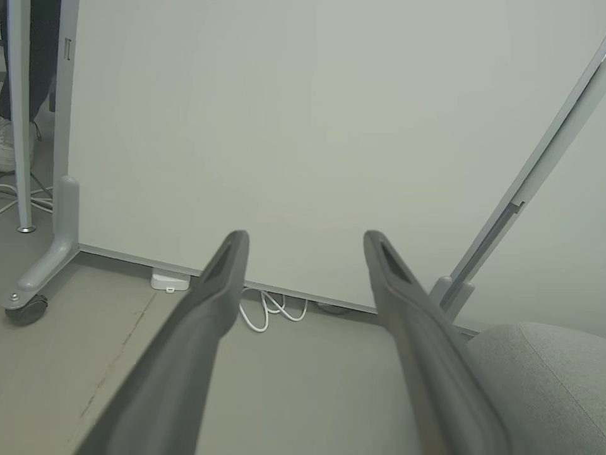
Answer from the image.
Q1. Could you check if the seat at pixel (576, 386) is closer to the camera than 40in?
A1. Yes

Q2. If I'm looking through this camera, how far away is the spot at pixel (9, 330)? Answer in inches.
A2. 23.5

Q3. The spot at pixel (186, 179) from the seat at pixel (576, 386), distance? Answer in inches.
A3. 31.2

